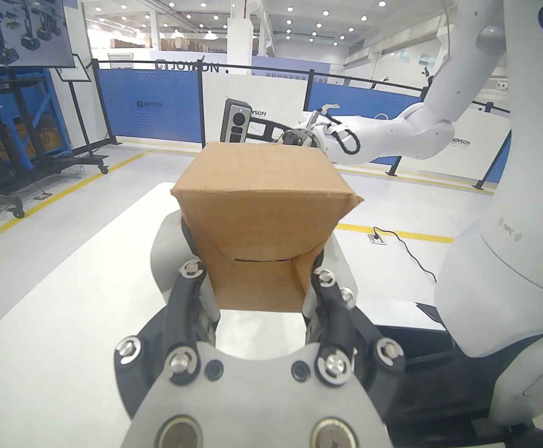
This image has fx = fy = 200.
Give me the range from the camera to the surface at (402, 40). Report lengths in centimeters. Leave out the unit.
404.3
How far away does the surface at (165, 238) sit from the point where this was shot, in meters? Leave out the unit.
0.096
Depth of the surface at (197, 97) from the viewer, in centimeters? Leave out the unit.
272.5
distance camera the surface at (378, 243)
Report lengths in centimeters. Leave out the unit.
160.0
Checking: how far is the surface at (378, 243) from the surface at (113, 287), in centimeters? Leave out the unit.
173.4
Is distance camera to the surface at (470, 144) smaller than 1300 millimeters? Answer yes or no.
no
